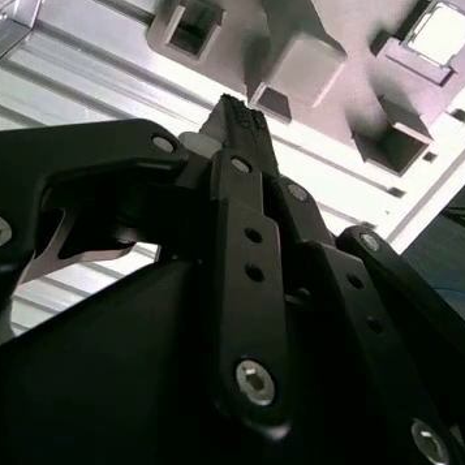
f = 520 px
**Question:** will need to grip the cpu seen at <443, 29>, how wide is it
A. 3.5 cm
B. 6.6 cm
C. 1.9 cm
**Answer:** A. 3.5 cm

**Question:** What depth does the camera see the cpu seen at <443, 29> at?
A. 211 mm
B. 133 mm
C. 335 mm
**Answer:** C. 335 mm

